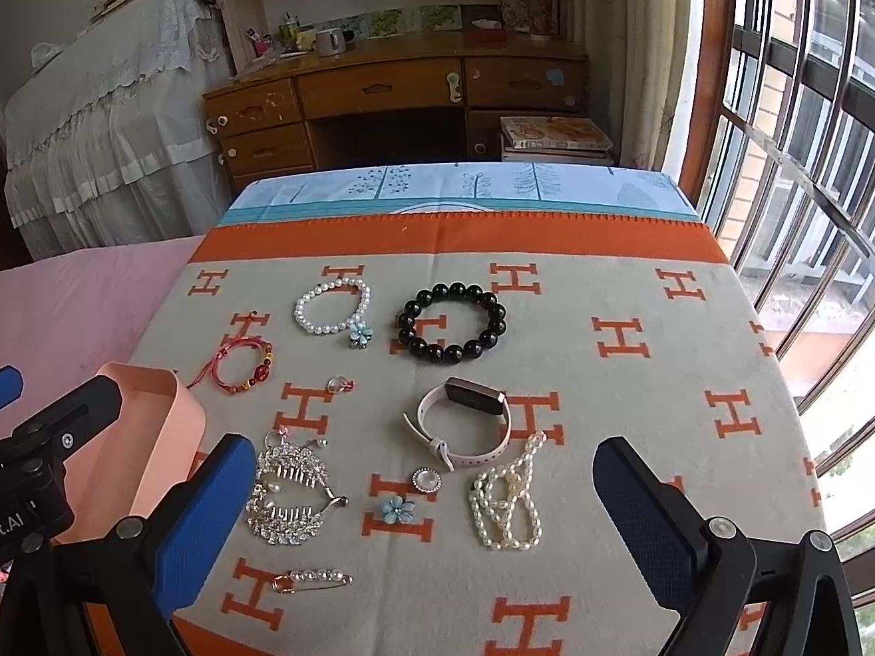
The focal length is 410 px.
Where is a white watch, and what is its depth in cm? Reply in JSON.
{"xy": [464, 392], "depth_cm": 28.5}
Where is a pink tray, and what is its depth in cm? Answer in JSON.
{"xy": [134, 468], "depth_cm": 27.7}
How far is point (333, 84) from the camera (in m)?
1.024
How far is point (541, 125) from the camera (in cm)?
89.2
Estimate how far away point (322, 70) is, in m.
0.991
